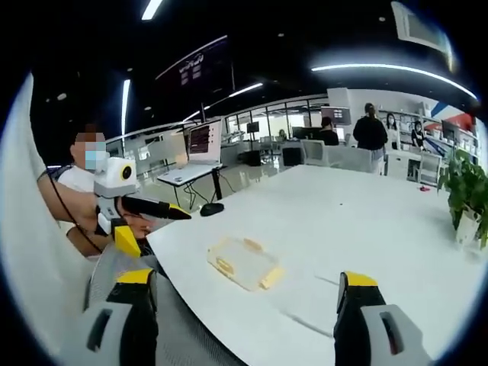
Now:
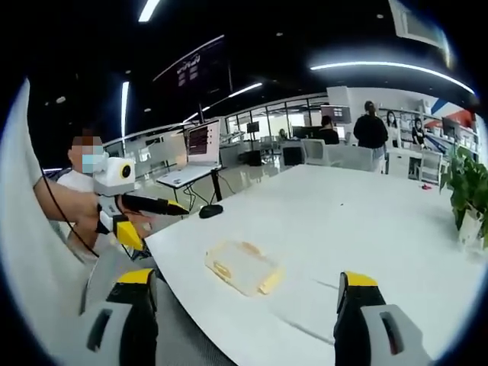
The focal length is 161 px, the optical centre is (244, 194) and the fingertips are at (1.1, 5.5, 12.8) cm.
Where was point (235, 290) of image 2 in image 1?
[237, 285]
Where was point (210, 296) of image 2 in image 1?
[213, 291]
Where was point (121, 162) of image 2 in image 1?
[122, 162]
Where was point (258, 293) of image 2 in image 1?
[260, 288]
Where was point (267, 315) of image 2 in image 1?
[268, 309]
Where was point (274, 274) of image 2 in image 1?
[275, 269]
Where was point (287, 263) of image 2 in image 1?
[287, 261]
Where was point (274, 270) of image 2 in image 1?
[275, 266]
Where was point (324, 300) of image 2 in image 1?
[324, 295]
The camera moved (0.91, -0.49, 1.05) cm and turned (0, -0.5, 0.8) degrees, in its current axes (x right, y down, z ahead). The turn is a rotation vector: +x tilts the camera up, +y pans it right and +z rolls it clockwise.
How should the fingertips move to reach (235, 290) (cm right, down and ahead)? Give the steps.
In image 1: (237, 285)
Lens distortion: too large to triangulate
Estimated depth ≈ 28.8 cm
Right of the camera ≈ -2.0 cm
Down from the camera ≈ 19.7 cm
From the fingertips = (right, down, depth) − fingertips = (-2.0, 19.7, 28.8) − (1.1, 5.5, 12.8) = (-3.1, 14.2, 16.0) cm
Between the fingers? no
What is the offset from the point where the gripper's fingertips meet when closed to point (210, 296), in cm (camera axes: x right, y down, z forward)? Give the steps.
In image 1: (213, 291)
Lens distortion: too large to triangulate
Estimated depth ≈ 27.6 cm
Right of the camera ≈ -7.0 cm
Down from the camera ≈ 20.9 cm
From the fingertips = (right, down, depth) − fingertips = (-7.0, 20.9, 27.6) − (1.1, 5.5, 12.8) = (-8.1, 15.4, 14.8) cm
Between the fingers? no
